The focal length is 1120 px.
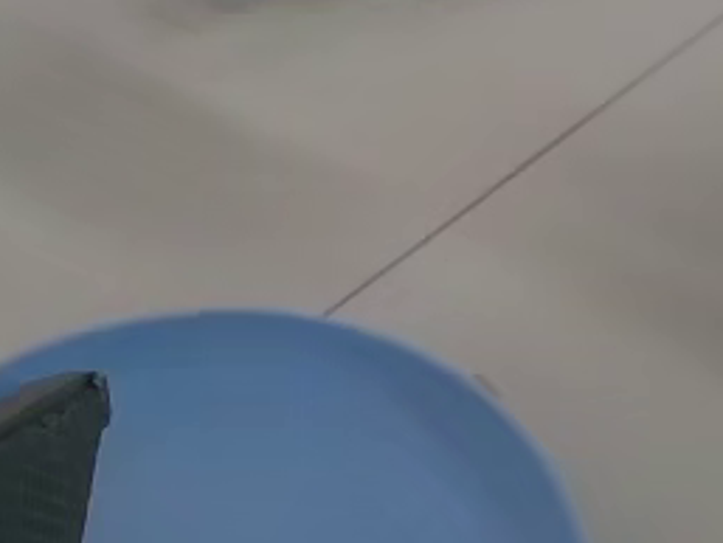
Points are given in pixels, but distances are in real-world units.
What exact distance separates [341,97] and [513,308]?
0.488 feet

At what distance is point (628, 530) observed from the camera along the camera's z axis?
0.28 m

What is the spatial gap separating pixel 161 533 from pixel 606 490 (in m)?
0.12

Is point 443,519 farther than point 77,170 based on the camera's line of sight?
No

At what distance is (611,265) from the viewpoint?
1.219ft

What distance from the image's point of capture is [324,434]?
11.98 inches

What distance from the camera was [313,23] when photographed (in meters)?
0.52

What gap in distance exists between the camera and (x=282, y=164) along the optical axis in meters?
0.43

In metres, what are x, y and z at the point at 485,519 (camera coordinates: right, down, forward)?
(0.031, 0.062, 0.276)

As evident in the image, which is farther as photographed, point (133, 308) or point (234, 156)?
point (234, 156)

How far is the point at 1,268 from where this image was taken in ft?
1.27

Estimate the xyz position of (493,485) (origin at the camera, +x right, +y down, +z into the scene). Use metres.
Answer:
(0.034, 0.055, 0.281)

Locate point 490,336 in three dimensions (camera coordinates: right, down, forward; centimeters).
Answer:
(4.0, 2.1, 34.7)

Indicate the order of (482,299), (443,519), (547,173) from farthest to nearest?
(547,173), (482,299), (443,519)

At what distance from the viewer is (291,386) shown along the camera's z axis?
315 mm

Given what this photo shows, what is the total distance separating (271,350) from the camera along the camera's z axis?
12.58 inches

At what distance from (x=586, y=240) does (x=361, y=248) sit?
0.08 m

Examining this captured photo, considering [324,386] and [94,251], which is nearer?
[324,386]

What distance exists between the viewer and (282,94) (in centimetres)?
47.1

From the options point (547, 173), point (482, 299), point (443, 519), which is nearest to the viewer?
point (443, 519)

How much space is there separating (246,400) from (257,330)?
2.1 cm

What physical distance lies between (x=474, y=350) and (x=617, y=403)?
4.8 cm

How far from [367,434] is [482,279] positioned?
0.09 meters
